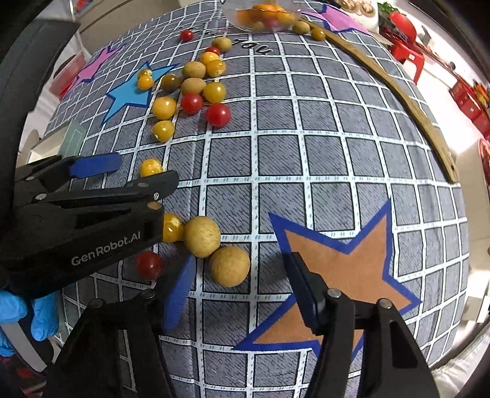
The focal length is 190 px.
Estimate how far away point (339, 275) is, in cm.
11.5
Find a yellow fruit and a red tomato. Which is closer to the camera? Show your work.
Yellow fruit: pixel (201, 231), depth ≈ 11.4 cm
Red tomato: pixel (218, 114), depth ≈ 13.9 cm
Compare the depths: 11.4 < 13.9
Closer: yellow fruit
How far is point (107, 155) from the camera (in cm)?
13.6
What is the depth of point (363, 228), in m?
0.120
